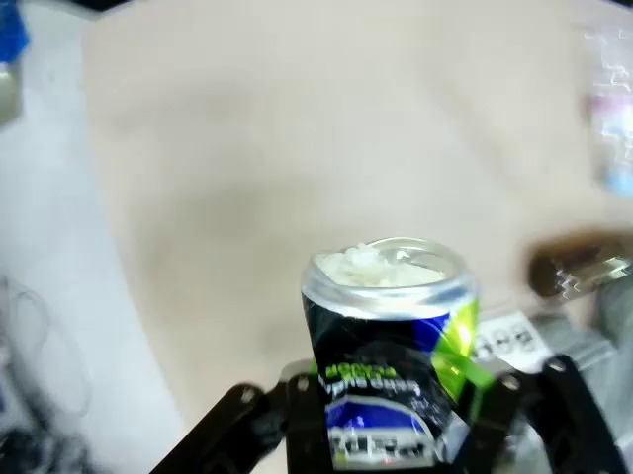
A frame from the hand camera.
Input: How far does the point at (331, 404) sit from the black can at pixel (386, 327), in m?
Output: Roughly 0.028 m.
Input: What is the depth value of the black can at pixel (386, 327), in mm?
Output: Roughly 102 mm.
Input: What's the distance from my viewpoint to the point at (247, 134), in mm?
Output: Roughly 244 mm.
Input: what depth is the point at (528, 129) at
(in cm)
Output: Roughly 26.6 cm.
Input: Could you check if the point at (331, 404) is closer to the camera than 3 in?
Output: No.
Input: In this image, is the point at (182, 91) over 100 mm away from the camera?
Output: Yes.
